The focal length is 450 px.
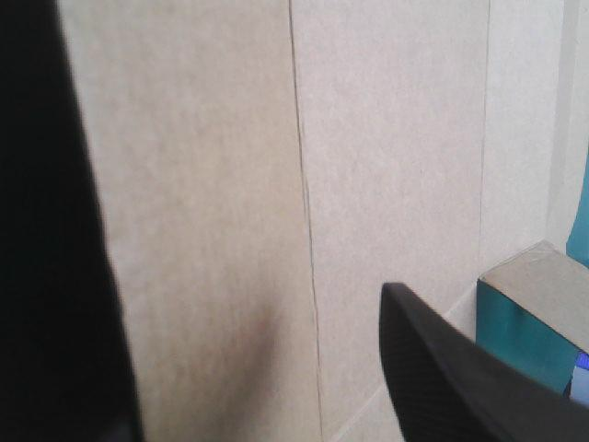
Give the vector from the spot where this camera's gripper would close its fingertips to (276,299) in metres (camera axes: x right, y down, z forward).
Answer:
(-0.006, 0.003, 0.033)

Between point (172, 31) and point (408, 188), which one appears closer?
point (172, 31)

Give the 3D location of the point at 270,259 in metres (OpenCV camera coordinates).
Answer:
(-0.007, 0.020, 0.148)

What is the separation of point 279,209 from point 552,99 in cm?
33.6

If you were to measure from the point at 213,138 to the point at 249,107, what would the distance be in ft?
0.053

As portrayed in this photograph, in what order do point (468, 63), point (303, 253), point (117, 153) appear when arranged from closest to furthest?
point (117, 153), point (303, 253), point (468, 63)

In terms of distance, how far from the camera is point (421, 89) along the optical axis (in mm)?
213

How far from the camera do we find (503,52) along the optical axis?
286 mm

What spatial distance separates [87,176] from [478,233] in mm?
260

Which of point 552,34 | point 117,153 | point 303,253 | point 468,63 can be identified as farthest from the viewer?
point 552,34

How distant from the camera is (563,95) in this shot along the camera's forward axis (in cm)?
41.1

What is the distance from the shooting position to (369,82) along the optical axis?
18.0 cm

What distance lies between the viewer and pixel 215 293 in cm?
13.2

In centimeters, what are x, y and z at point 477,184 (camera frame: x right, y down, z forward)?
(11.5, -0.8, 28.4)

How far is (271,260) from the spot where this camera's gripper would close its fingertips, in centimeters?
3.2

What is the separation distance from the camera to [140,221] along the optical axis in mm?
111

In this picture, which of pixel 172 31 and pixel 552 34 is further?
pixel 552 34

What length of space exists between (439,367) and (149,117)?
0.270 feet

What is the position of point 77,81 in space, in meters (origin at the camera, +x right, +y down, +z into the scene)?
(-0.044, -0.024, 0.094)

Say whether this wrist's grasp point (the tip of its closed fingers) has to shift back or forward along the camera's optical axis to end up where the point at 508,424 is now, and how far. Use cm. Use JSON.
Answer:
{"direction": "back", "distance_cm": 6.0}

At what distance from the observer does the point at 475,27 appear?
0.819 feet

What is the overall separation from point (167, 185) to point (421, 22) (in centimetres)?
14.6

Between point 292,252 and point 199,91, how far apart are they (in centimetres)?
6.4

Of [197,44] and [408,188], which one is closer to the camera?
[197,44]

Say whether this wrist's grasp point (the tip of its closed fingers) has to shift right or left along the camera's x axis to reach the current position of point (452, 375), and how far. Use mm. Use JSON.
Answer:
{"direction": "right", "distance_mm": 25}

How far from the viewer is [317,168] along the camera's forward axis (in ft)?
0.531

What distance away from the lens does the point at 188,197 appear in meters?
0.121
